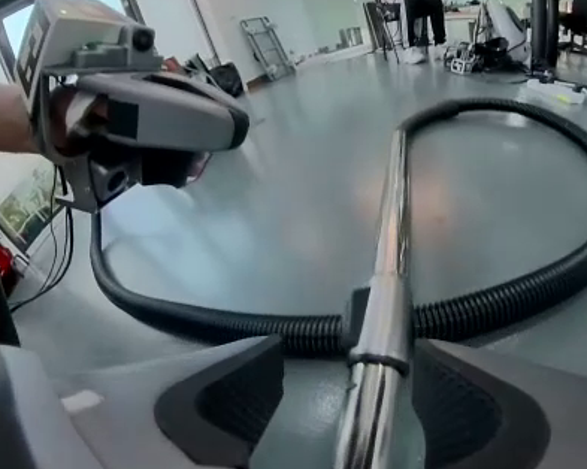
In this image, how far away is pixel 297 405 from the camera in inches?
7.21

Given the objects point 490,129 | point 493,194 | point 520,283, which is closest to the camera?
point 520,283

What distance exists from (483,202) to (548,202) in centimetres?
10.6

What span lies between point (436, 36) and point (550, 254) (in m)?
1.806

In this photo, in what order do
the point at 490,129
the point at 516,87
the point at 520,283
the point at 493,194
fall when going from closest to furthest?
1. the point at 520,283
2. the point at 493,194
3. the point at 490,129
4. the point at 516,87

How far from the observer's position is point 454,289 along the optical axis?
0.641 ft

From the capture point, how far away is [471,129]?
395 millimetres

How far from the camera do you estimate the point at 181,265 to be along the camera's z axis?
42.4 cm

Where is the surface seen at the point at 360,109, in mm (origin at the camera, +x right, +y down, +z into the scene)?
(223, -446, 715)

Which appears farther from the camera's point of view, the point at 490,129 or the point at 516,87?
the point at 516,87

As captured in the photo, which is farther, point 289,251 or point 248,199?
point 248,199

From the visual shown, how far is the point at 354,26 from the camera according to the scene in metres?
4.975

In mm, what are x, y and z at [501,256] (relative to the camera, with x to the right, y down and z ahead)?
(234, 27, 190)

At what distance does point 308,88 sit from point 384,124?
109.4cm

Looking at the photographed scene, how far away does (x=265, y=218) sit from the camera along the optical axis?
427mm

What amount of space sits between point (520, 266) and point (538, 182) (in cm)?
18.7

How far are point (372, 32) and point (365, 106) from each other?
7.349 m

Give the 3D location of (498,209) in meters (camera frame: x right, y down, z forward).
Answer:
(0.279, -0.034, 0.231)

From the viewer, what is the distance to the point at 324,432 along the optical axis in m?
0.157

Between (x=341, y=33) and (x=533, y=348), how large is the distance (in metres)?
7.166

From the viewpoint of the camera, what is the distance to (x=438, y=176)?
0.326m

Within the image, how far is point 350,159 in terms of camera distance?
1.567 feet

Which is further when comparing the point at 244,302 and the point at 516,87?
the point at 516,87
